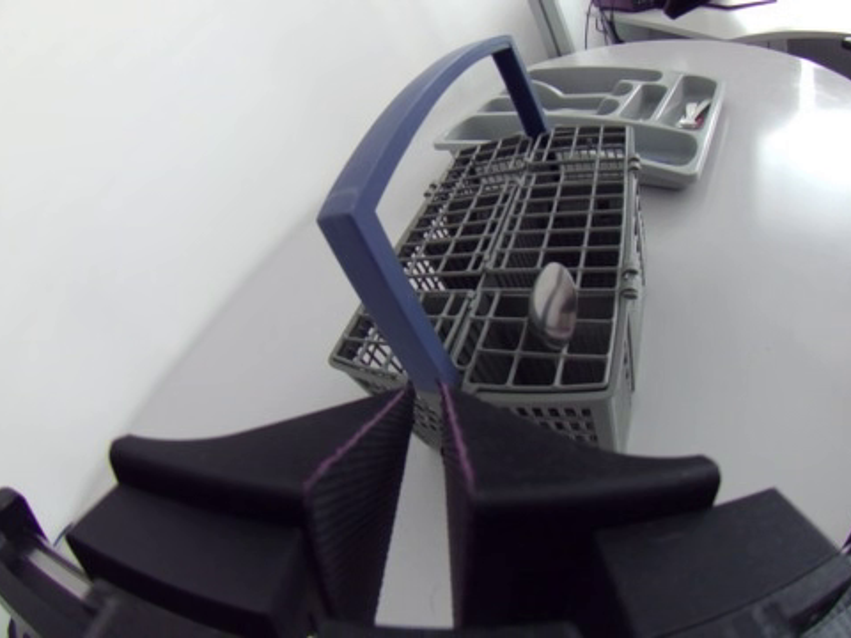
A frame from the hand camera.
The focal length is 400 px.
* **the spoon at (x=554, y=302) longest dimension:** 0.034 m.
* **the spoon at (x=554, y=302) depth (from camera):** 0.154 m.
